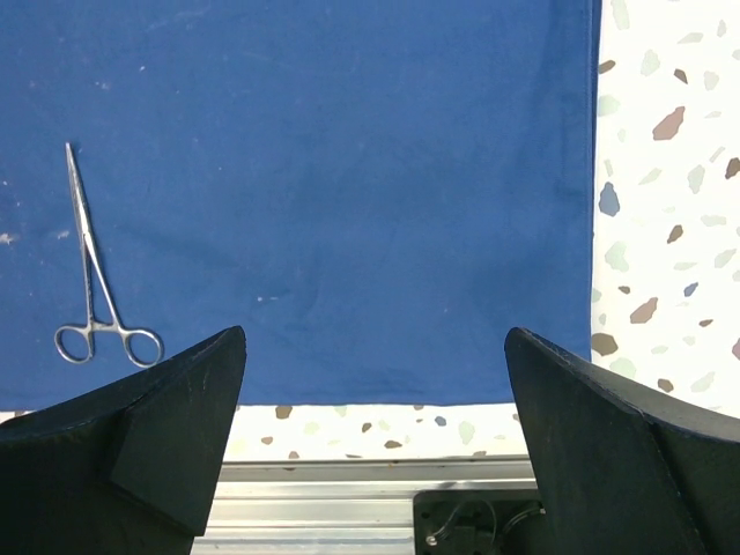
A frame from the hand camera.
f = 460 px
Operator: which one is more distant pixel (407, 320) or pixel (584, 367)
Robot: pixel (407, 320)
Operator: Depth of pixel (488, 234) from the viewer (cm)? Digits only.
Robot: 28.7
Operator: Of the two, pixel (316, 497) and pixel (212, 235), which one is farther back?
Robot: pixel (316, 497)
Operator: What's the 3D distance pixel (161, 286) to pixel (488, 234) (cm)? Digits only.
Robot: 22.2
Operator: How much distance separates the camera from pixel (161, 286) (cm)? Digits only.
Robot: 31.0
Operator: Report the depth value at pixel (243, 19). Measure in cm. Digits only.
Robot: 25.7
